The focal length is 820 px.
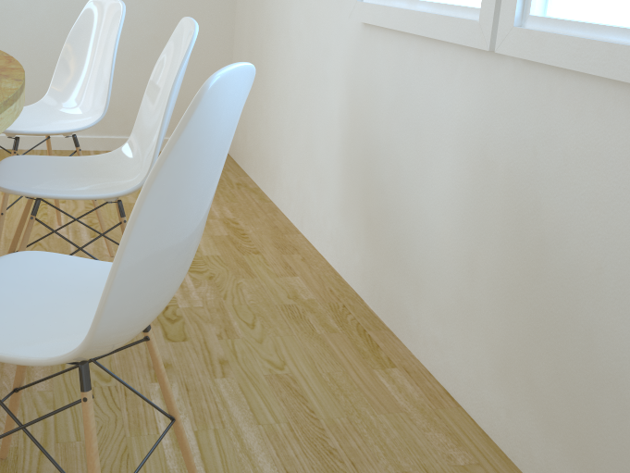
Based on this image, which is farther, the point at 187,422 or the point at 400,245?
the point at 400,245

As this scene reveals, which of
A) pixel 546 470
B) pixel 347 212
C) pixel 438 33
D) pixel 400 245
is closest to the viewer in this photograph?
pixel 546 470

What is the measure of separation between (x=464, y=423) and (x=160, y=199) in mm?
1212

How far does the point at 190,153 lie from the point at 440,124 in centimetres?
119

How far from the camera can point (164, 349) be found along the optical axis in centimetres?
229

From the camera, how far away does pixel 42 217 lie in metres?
3.26

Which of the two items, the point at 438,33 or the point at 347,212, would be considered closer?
the point at 438,33

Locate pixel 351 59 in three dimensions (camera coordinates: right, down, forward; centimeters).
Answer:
(13, -61, 281)

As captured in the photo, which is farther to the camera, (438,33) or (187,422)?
(438,33)

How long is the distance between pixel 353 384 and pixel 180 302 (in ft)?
2.25

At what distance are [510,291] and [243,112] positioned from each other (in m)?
2.63

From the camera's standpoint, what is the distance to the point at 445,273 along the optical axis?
220 centimetres

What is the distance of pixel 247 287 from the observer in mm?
2767

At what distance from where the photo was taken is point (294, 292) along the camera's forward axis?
2.77 meters

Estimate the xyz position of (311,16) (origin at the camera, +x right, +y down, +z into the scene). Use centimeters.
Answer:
(-1, -88, 320)

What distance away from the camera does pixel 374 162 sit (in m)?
2.64

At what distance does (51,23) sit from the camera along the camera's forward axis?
4147mm

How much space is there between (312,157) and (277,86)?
23.4 inches

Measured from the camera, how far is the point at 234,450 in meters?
1.86

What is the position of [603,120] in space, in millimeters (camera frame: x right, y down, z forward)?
(555, -223, 1572)

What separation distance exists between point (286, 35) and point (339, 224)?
3.42 ft

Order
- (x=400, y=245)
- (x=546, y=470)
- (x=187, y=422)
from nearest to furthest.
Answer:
(x=546, y=470)
(x=187, y=422)
(x=400, y=245)

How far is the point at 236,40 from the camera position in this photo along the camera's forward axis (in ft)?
14.5
